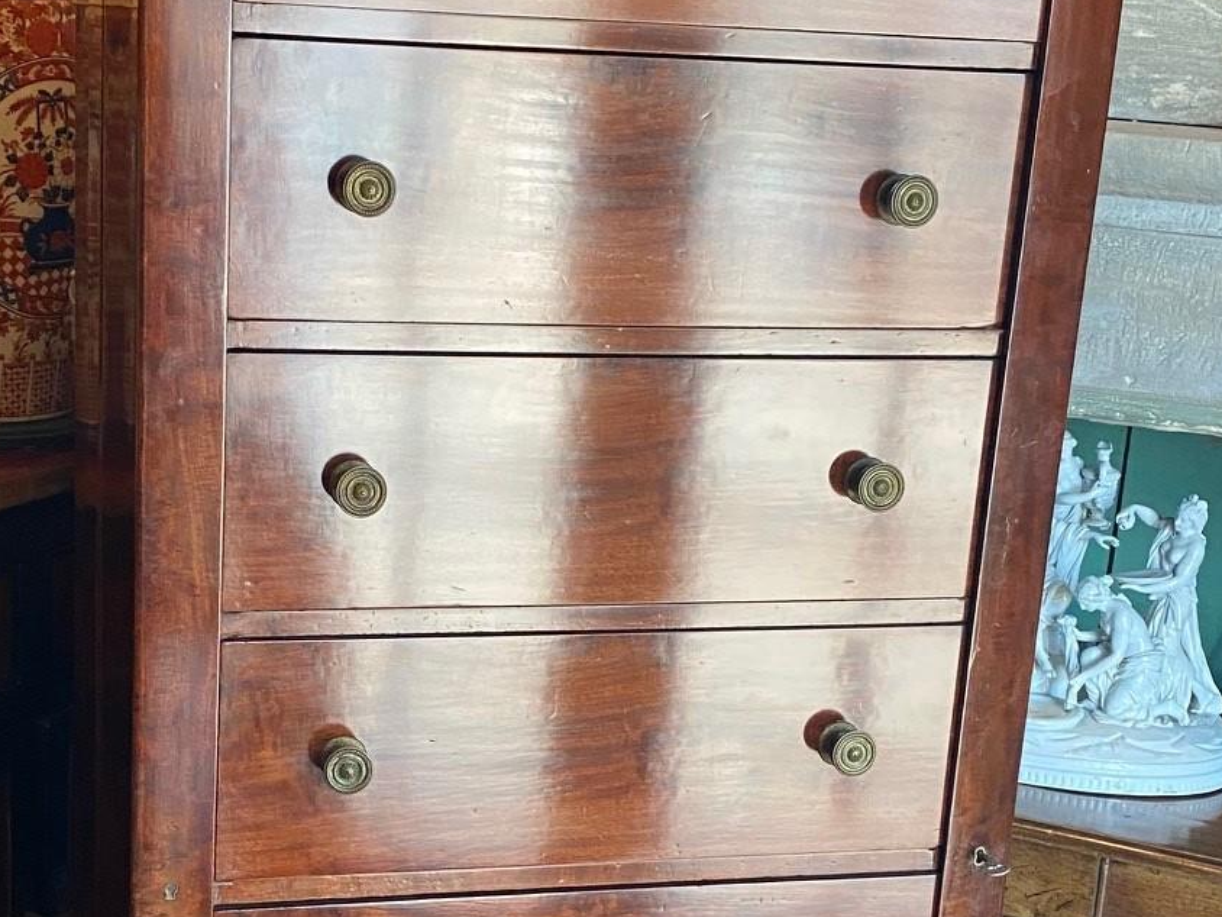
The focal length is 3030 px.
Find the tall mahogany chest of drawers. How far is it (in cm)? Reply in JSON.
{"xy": [550, 630], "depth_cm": 190.8}
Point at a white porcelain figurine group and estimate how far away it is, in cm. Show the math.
Position in the image: (1122, 648)
Endpoints: (1105, 446), (1134, 791)
Size in pixels = sqrt((1134 - 1105)**2 + (791 - 446)**2) = 346 px
Physical size ~ 30.2 cm
Depth = focal length * physical size / size in pixels = 3030 * 30.2 / 346 = 264.5 cm
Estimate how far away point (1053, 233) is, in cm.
191.3
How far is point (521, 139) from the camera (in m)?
1.823
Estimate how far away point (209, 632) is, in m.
1.854
